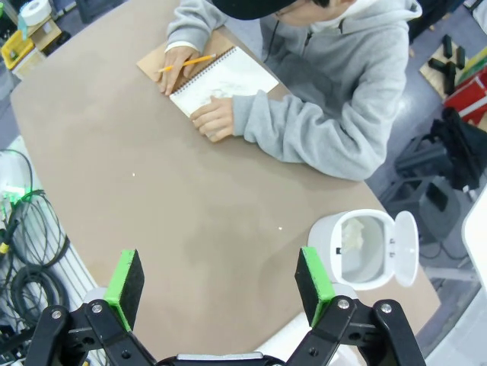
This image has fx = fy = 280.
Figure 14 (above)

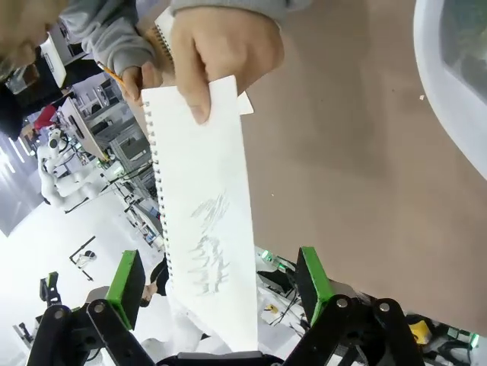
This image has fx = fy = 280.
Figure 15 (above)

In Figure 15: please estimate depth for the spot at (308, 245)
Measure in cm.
51.8 centimetres.
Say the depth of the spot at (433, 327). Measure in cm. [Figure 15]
56.5 centimetres.
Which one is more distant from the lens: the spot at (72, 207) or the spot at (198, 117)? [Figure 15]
The spot at (72, 207).
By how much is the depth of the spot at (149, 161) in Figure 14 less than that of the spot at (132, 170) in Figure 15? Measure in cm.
163.0 centimetres.
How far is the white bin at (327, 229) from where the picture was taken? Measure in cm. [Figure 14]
45.7 centimetres.
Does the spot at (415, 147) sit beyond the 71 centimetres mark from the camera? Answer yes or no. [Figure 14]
Yes.
